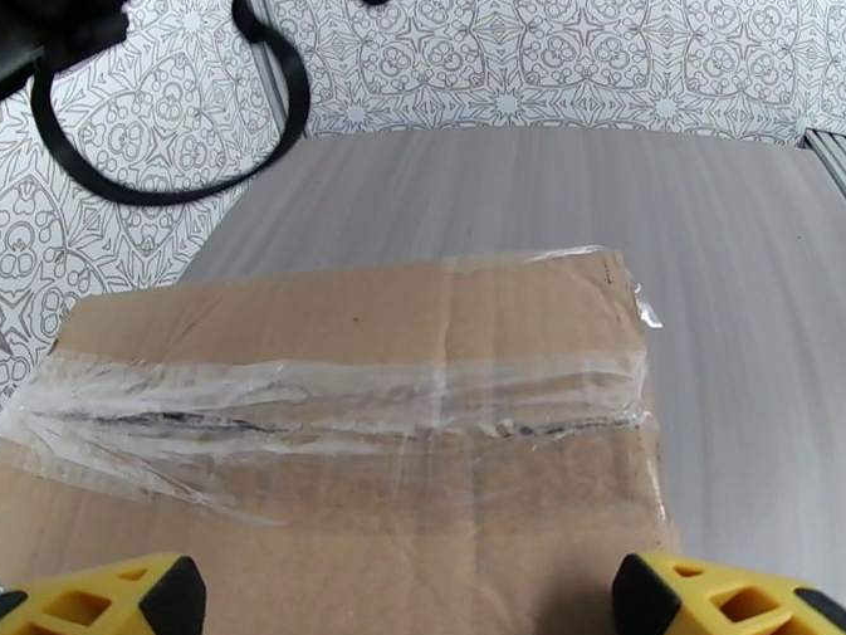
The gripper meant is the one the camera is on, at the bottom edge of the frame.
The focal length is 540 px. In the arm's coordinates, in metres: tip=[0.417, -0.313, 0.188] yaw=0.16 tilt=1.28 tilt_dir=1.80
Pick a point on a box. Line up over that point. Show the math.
Box: pixel (348, 474)
Going straight down, the gripper lands at: (431, 616)
Offset right in the picture: about -0.019 m
Offset up in the picture: about 0.038 m
Picture right, in the arm's axes = (cos(yaw), sin(yaw)) = (cos(0.16), sin(0.16)) = (0.987, 0.159)
Picture up, in the arm's axes = (-sin(yaw), cos(yaw)) = (-0.159, 0.987)
Move = offset right * picture right + offset up * picture up = -0.019 * (0.987, 0.159) + 0.038 * (-0.159, 0.987) = (-0.025, 0.034) m
New position = tip + move = (0.417, -0.313) + (-0.025, 0.034) = (0.392, -0.279) m
Length of the move = sqrt((-0.025)^2 + 0.034^2) = 0.042 m
Already lined up (within 0.02 m)? 0.042 >= 0.02, so no
